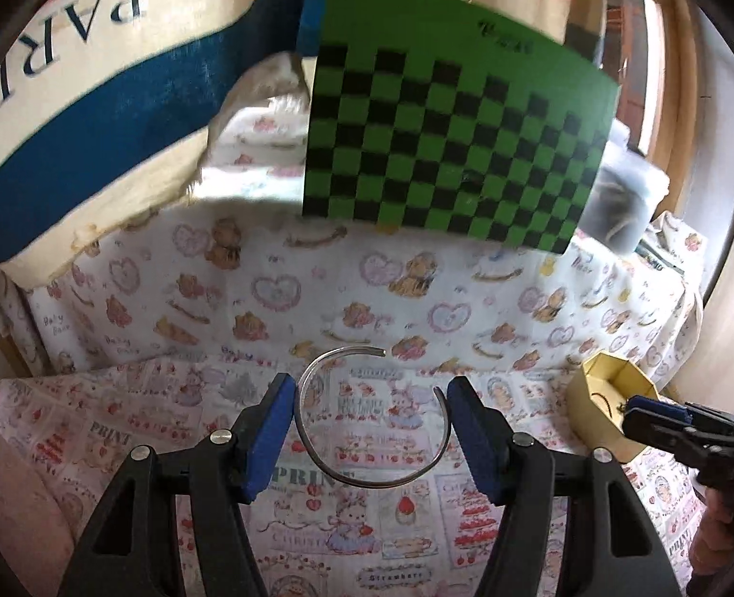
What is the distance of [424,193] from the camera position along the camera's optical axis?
143mm

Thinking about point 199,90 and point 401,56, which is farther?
point 199,90

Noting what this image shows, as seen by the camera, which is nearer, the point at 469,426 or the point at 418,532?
the point at 469,426

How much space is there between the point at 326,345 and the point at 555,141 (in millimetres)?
216

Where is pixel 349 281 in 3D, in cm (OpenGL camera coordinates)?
(-1.2, 1.2, -19.8)

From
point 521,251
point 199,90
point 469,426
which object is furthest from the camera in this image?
point 521,251

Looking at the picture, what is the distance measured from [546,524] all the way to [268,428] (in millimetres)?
88

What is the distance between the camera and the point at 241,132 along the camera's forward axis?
22.5cm

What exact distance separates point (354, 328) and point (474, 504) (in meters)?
0.160

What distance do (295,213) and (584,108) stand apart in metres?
0.187

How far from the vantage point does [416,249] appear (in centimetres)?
18.6

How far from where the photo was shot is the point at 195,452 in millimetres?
68

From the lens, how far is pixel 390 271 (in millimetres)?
195

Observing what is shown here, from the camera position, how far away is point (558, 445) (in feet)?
0.643

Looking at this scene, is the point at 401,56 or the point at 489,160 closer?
the point at 401,56

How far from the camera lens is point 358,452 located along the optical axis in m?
0.183

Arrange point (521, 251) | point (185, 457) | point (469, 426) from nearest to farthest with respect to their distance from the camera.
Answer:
point (185, 457), point (469, 426), point (521, 251)

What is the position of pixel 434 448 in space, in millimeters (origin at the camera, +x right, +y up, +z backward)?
(50, -110, -193)

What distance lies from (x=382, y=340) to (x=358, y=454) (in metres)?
0.092

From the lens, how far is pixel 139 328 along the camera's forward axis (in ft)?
0.675

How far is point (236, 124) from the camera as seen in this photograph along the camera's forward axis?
0.223m

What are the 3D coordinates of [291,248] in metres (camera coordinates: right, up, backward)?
(-0.048, 0.032, -0.182)

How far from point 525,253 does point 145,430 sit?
31.9cm
